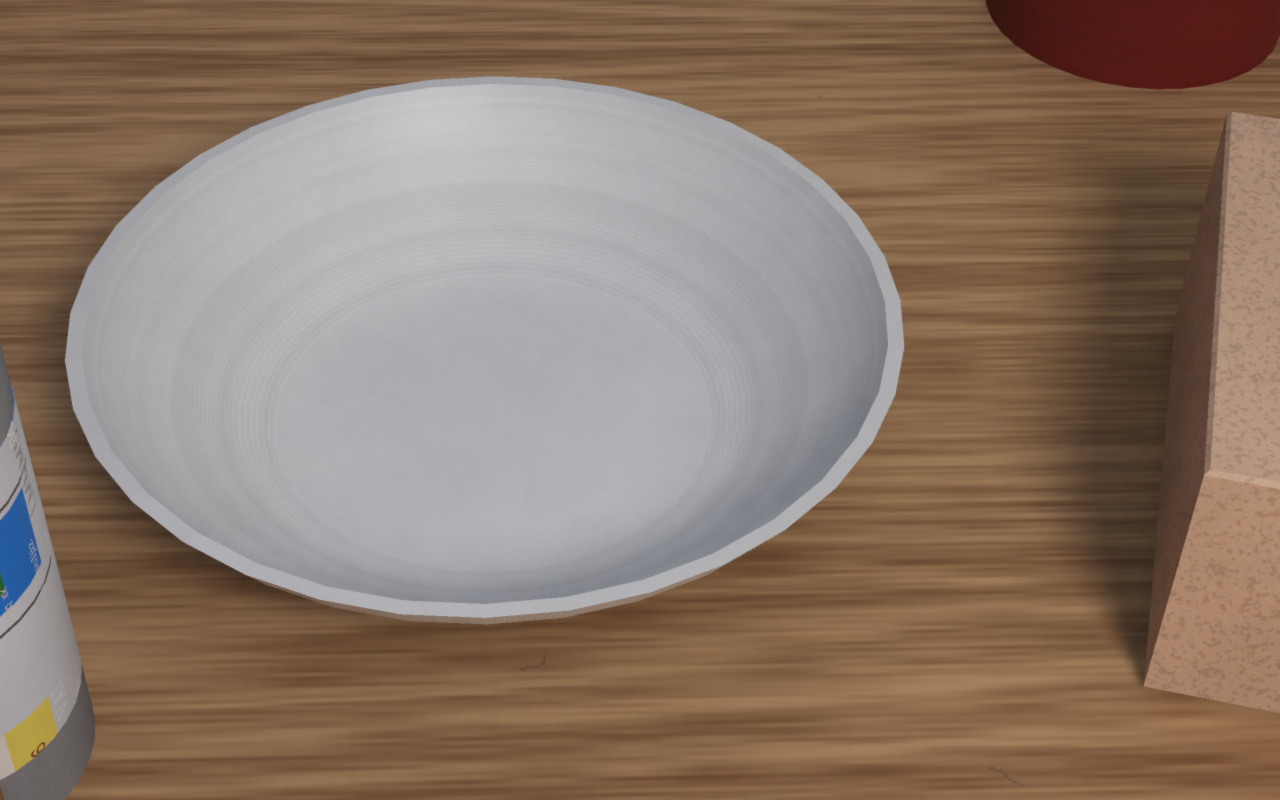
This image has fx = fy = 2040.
Between the bowl @ (484, 348) and the spot at (1203, 494), the nearer to the camera turns out to be the spot at (1203, 494).
From the viewpoint of this photo, the spot at (671, 66) is 50.8cm away.
The estimated depth of the spot at (281, 65) from the camera is 50.5cm.
